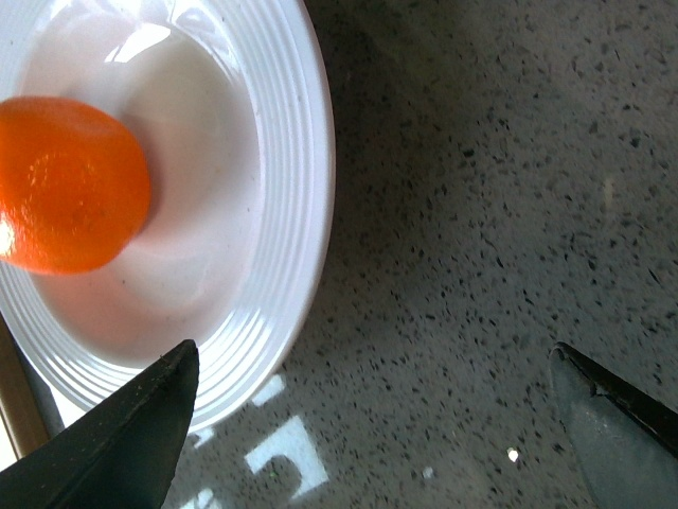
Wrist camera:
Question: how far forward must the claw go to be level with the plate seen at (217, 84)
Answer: approx. 0.110 m

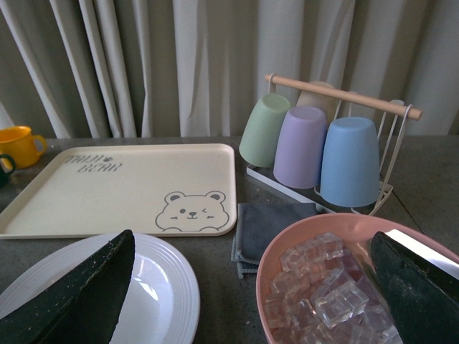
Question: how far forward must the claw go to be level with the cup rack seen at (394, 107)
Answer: approx. 0.289 m

